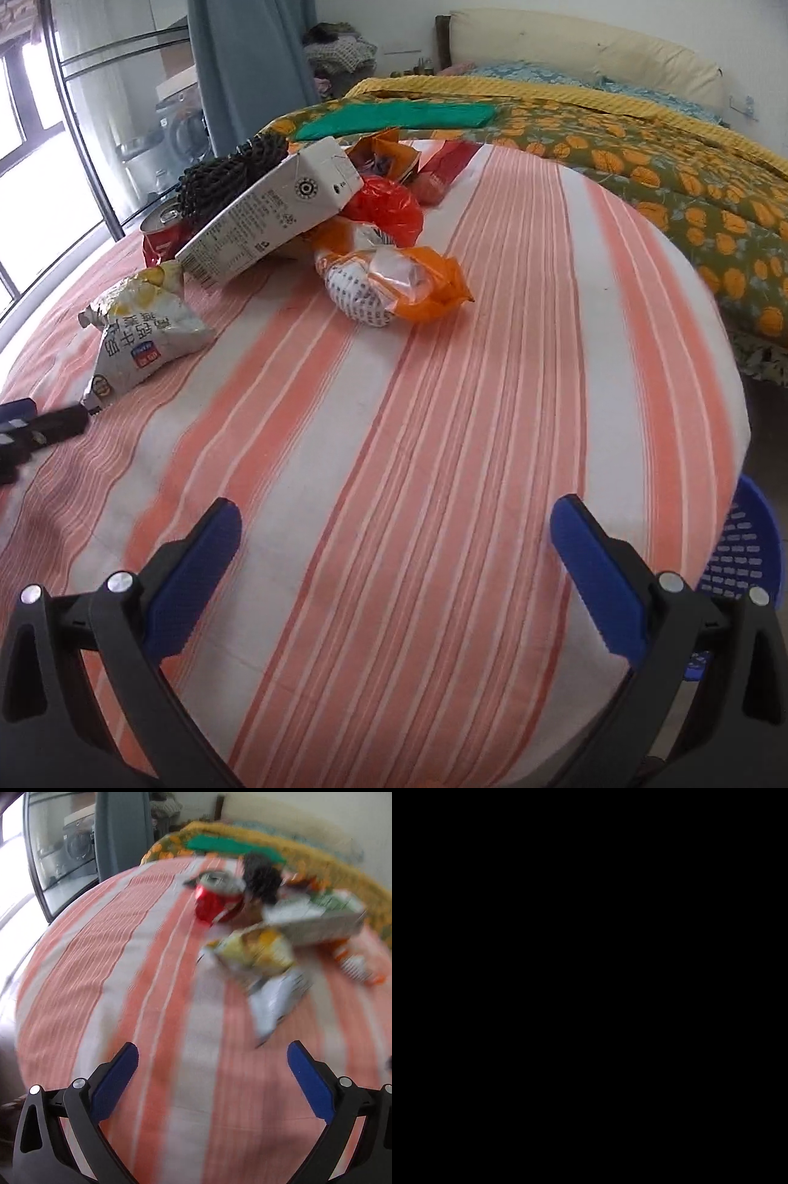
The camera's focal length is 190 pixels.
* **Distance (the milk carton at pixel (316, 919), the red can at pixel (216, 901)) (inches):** 4
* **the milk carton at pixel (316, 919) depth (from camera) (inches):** 6
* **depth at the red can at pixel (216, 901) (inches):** 7
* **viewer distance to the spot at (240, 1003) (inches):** 6
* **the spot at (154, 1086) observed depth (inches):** 4
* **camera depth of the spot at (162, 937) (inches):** 8
